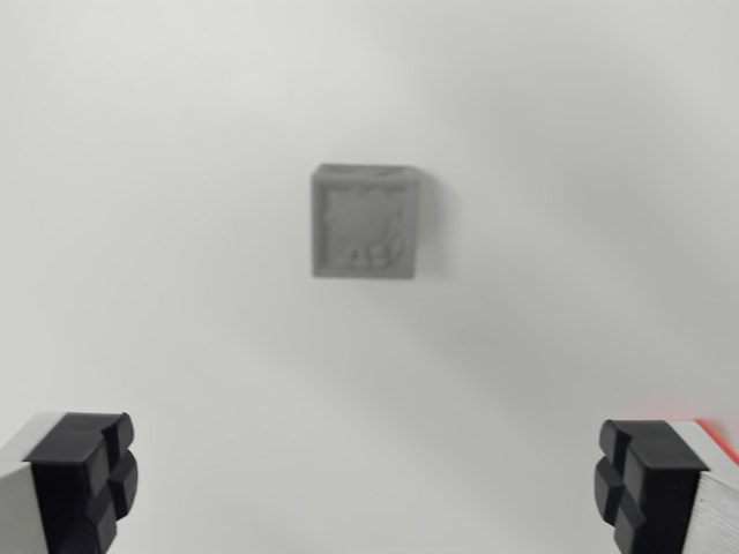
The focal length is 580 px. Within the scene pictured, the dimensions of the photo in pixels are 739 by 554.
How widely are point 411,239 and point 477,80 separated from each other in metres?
0.104

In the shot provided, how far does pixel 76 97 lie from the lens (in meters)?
0.333

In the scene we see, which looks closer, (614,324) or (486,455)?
(614,324)

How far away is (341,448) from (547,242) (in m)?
0.192

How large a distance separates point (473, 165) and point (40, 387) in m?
0.310

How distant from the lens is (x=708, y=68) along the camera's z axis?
32.9 centimetres

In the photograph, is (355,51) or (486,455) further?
(486,455)

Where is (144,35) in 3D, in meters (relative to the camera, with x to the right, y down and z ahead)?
(-0.129, -0.134, 0.324)

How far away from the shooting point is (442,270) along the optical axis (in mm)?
361

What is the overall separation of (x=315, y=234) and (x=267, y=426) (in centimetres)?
15.8

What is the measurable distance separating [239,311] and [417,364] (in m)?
0.118

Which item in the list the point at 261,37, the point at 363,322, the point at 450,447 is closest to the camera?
the point at 261,37

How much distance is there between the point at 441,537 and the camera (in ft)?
1.364

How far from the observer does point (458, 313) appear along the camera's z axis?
369mm

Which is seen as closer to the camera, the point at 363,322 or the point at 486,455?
the point at 363,322

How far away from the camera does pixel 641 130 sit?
33.8 centimetres

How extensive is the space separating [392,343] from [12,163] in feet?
0.818

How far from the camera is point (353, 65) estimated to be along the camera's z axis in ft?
1.077

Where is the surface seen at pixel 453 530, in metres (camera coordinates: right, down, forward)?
(0.053, 0.177, 0.414)

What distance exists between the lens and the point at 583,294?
366 millimetres

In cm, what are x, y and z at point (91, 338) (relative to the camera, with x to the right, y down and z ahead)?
(-18.2, 3.8, 37.3)

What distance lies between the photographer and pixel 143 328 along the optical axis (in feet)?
1.218

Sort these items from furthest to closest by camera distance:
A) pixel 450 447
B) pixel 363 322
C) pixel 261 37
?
pixel 450 447, pixel 363 322, pixel 261 37
